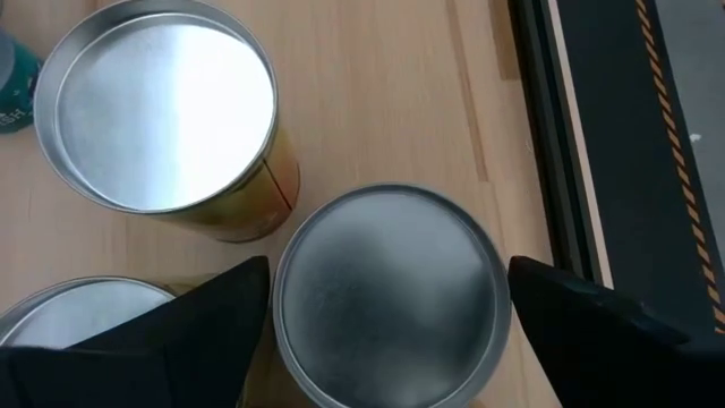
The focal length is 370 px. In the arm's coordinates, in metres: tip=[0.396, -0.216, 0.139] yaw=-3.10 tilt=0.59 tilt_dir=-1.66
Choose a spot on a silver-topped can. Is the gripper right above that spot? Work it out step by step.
Silver-topped can: at (391, 296)
Where the gripper would land: (395, 268)
Offset right in the image ~ -0.004 m
Offset up in the image ~ -0.008 m
Image right, in the arm's axes = (cos(yaw), sin(yaw)) = (cos(-3.10), sin(-3.10)) = (-0.999, -0.042)
Image up, in the arm's axes = (-sin(yaw), cos(yaw)) = (0.042, -0.999)
Move = offset right * image right + offset up * image up = -0.004 * (-0.999, -0.042) + (-0.008) * (0.042, -0.999) = (0.004, 0.008) m
Goal = tip + move = (0.396, -0.216) + (0.004, 0.008) = (0.400, -0.208) m
Distance to move = sqrt(0.004**2 + 0.008**2) = 0.009 m
Lined up (within 0.02 m)? 0.009 < 0.02, so yes
